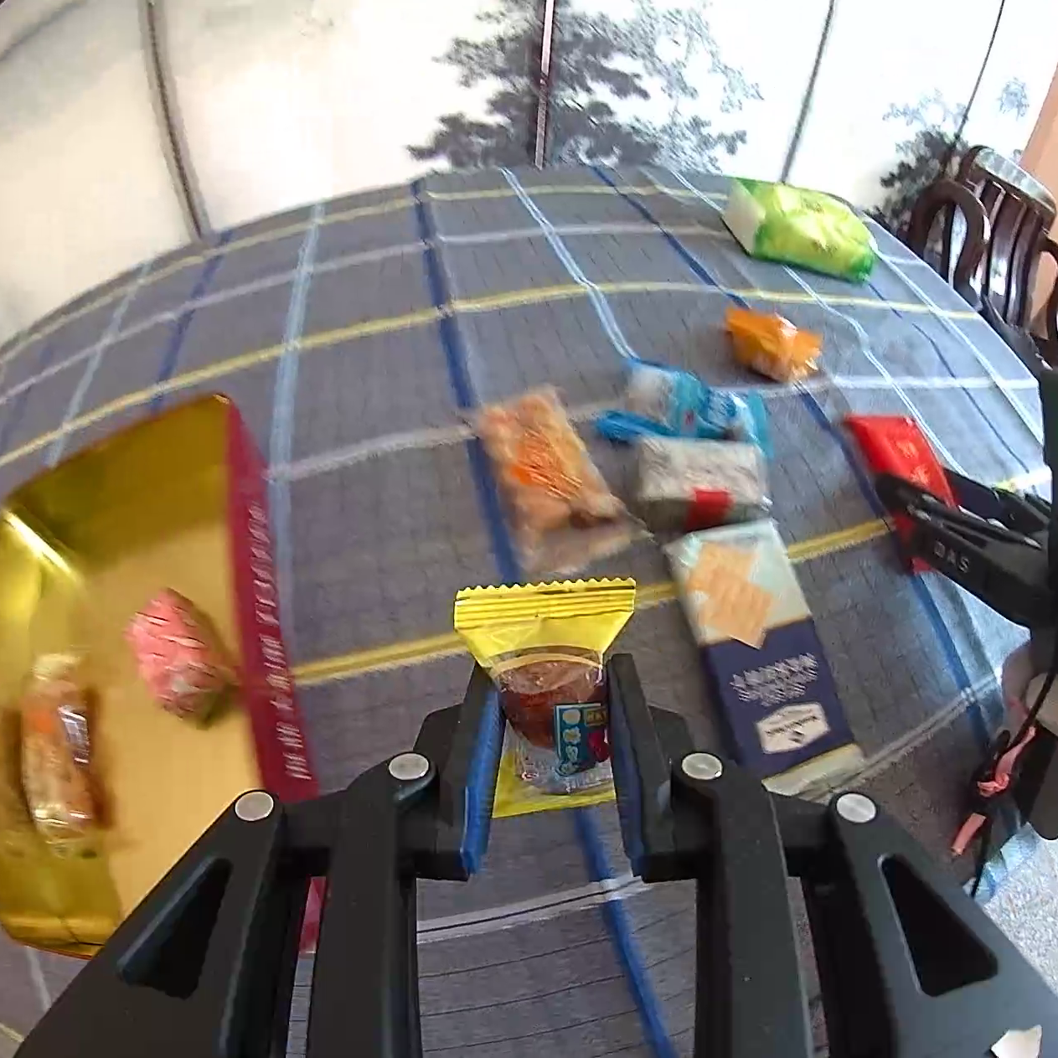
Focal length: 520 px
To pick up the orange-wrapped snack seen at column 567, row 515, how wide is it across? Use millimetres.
42 mm.
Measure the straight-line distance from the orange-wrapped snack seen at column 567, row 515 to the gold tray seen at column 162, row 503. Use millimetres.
220 mm.
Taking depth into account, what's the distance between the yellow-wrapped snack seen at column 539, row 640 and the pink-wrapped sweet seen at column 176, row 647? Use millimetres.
158 mm.
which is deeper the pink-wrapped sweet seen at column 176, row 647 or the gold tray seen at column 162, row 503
The gold tray.
